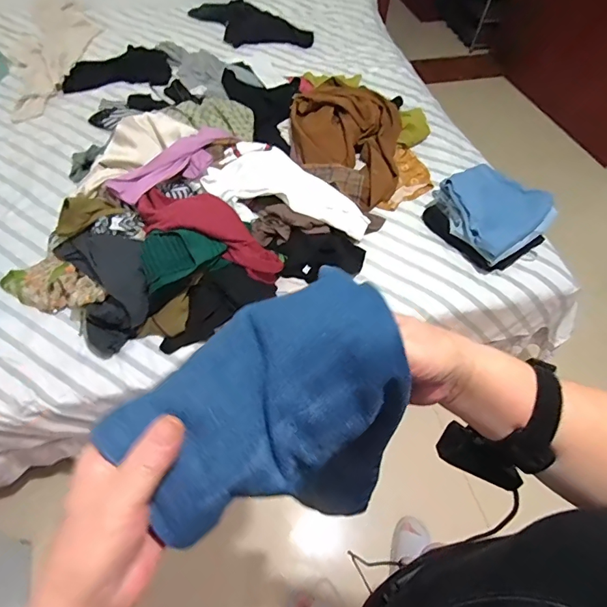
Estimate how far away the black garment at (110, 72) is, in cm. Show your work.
Edges: (64, 77), (170, 68)
Physical span ≈ 39.6 cm
Span in pixels = √((170 - 64)² + (77 - 68)²) = 106 px
Focal length ≈ 430 px
Depth = focal length · physical span / span in pixels = 430 · 39.6 / 106 = 160.6 cm
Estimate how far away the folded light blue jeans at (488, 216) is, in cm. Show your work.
Edges: (452, 174), (532, 241)
Physical span ≈ 28.7 cm
Span in pixels = √((532 - 452)² + (241 - 174)²) = 104 px
Depth = focal length · physical span / span in pixels = 430 · 28.7 / 104 = 118.7 cm
